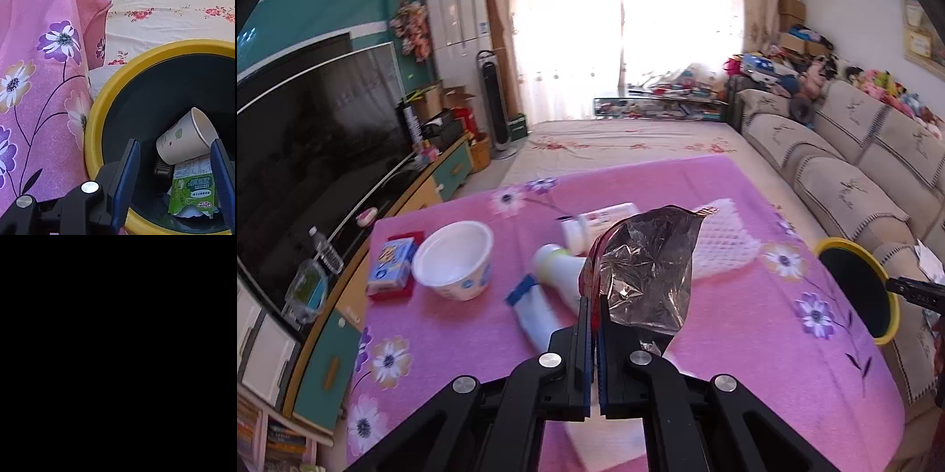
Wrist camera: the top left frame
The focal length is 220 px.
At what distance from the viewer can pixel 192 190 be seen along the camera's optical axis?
1.041 feet

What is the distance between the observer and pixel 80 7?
0.389 metres

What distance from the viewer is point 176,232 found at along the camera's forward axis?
6.61 inches

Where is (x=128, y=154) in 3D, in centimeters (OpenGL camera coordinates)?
(0.5, -1.7, -10.3)

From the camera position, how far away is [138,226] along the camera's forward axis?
17.3 centimetres

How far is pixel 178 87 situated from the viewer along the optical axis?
0.301 m

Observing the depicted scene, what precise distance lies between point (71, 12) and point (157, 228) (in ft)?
0.939

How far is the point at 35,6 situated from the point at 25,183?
0.274m

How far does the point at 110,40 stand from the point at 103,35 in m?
0.546

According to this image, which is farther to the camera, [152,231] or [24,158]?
[24,158]

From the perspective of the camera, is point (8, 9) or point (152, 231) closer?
point (152, 231)

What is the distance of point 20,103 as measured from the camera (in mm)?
222

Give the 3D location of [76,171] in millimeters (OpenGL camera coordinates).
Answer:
(-37, -46, -189)

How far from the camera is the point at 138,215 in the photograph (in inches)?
7.50

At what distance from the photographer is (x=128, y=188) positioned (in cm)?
9.2

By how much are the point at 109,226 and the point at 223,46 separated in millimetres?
243

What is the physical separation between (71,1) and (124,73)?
0.500ft

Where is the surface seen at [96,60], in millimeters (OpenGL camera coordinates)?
(-55, 138, -542)

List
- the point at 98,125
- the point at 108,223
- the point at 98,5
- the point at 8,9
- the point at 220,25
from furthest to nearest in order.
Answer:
the point at 220,25
the point at 98,5
the point at 8,9
the point at 98,125
the point at 108,223

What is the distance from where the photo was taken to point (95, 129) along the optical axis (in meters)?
0.234

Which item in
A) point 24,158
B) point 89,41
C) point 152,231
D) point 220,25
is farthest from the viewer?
point 220,25

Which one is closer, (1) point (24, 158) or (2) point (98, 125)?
(1) point (24, 158)

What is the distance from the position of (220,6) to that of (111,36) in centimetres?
59.0
